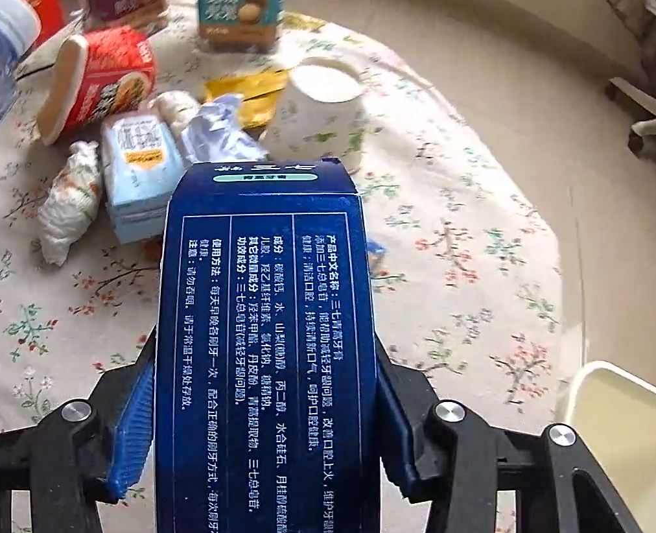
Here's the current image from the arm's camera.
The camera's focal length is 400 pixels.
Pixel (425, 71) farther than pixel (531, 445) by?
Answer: roughly 845 mm
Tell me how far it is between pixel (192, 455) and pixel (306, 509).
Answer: roughly 30 mm
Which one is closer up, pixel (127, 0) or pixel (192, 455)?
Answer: pixel (192, 455)
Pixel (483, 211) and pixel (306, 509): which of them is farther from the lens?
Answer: pixel (483, 211)
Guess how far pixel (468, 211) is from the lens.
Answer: roughly 321 mm
